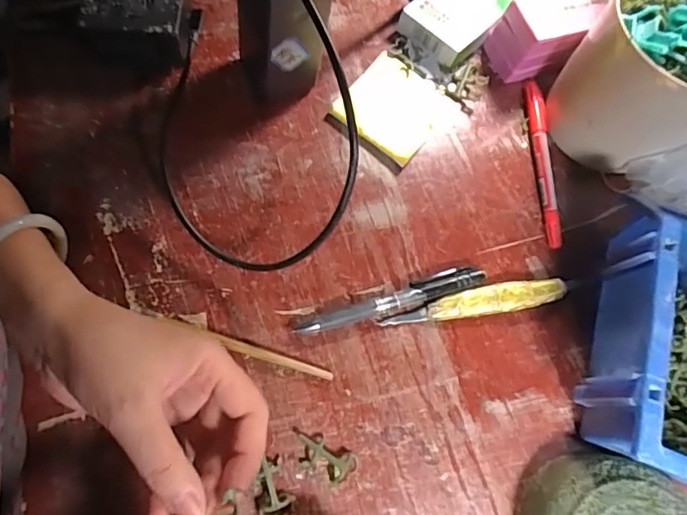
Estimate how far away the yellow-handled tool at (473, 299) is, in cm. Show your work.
Edges: (385, 319), (567, 293)
Actual span across the line of sight ≈ 12.8 cm
Apparent span = √((567 - 385)² + (319 - 293)²) = 184 px
Focal length ≈ 520 px
Depth = focal length × actual span / apparent span = 520 × 12.8 / 184 = 36.2 cm
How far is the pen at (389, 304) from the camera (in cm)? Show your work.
Edges: (294, 332), (483, 271)
Actual span across the line of sight ≈ 13.9 cm
Apparent span = √((483 - 294)² + (332 - 271)²) = 199 px
Depth = focal length × actual span / apparent span = 520 × 13.9 / 199 = 36.3 cm
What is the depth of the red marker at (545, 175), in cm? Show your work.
Edges: (531, 80), (554, 249)
Actual span across the line of sight ≈ 13.3 cm
Apparent span = √((554 - 531)² + (249 - 80)²) = 171 px
Depth = focal length × actual span / apparent span = 520 × 13.3 / 171 = 40.4 cm
